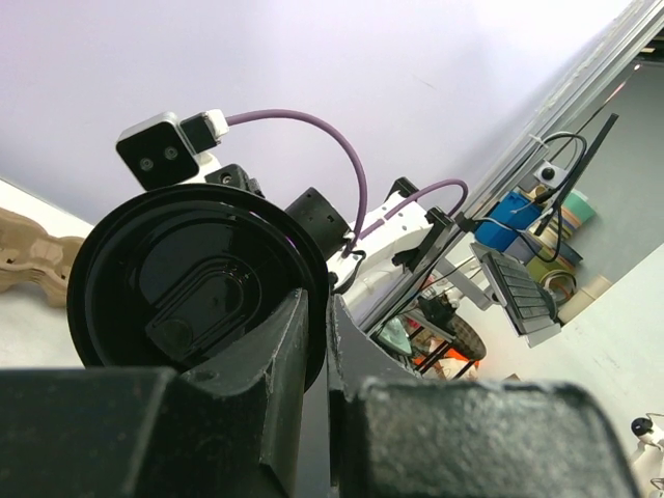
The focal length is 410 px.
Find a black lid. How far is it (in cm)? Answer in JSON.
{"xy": [190, 264], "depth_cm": 15.1}
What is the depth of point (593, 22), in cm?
70.1
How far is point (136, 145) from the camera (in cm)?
26.9
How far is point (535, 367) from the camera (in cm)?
227.5
